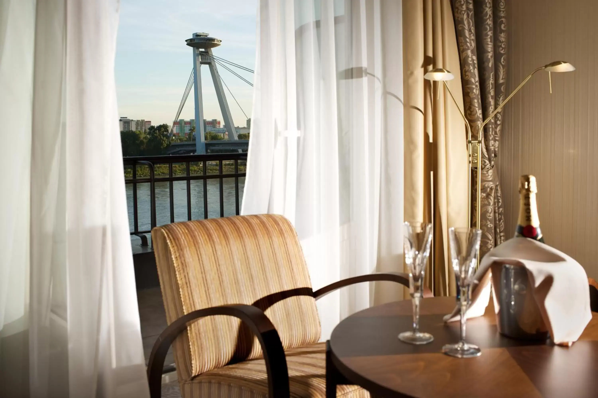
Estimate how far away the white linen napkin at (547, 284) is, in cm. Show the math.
Opposite edges: (473, 279), (591, 314)
Actual size ≈ 27.4 cm
Apparent size = √((591 − 473)² + (314 − 279)²) = 123 px
Focal length ≈ 560 px
Depth = focal length × actual size / apparent size = 560 × 27.4 / 123 = 124.7 cm
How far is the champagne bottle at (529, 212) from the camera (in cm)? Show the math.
Opposite edges: (522, 175), (530, 238)
Actual size ≈ 15.0 cm
Apparent size = √((530 − 522)² + (238 − 175)²) = 64 px
Depth = focal length × actual size / apparent size = 560 × 15.0 / 64 = 131.2 cm
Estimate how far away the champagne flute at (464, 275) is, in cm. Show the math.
Opposite edges: (462, 227), (461, 357)
Actual size ≈ 27.0 cm
Apparent size = √((462 − 461)² + (357 − 227)²) = 130 px
Depth = focal length × actual size / apparent size = 560 × 27.0 / 130 = 116.3 cm
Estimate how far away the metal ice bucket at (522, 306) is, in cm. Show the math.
Opposite edges: (502, 264), (529, 340)
Actual size ≈ 18.4 cm
Apparent size = √((529 − 502)² + (340 − 264)²) = 81 px
Depth = focal length × actual size / apparent size = 560 × 18.4 / 81 = 127.2 cm
